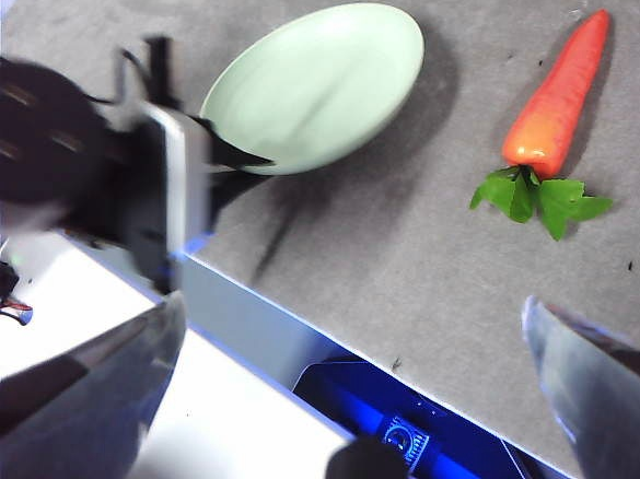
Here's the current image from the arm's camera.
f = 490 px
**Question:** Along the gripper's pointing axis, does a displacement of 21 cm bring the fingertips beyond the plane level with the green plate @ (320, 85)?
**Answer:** No.

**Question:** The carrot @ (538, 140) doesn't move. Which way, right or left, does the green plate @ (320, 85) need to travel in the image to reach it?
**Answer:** Right.

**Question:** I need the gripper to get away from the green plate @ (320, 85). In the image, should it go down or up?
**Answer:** Down.

